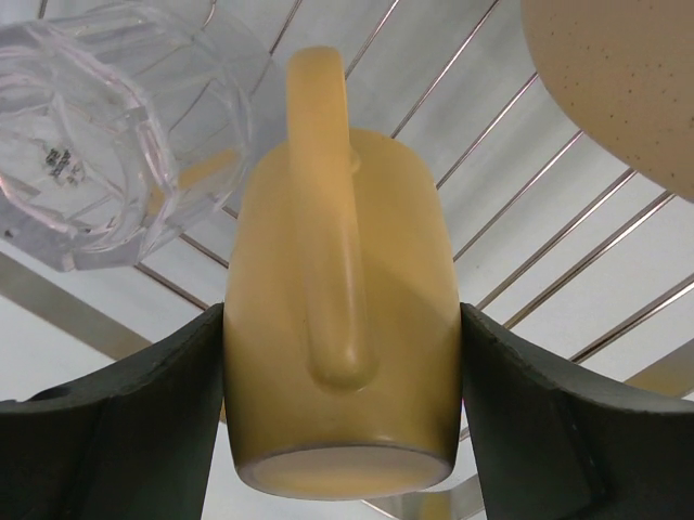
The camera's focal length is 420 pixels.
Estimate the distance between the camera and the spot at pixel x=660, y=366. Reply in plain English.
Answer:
The distance from the camera to the spot at pixel x=660, y=366 is 12.6 centimeters.
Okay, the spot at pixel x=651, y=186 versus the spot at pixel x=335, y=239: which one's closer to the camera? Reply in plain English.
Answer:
Of the spot at pixel x=651, y=186 and the spot at pixel x=335, y=239, the shallower in depth is the spot at pixel x=335, y=239.
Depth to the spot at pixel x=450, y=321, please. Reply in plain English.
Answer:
From the viewpoint of this photo, the spot at pixel x=450, y=321 is 10.8 centimeters away.
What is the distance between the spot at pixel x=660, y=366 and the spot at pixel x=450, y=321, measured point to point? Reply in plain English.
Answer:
distance from the spot at pixel x=660, y=366 to the spot at pixel x=450, y=321 is roughly 7.2 centimeters
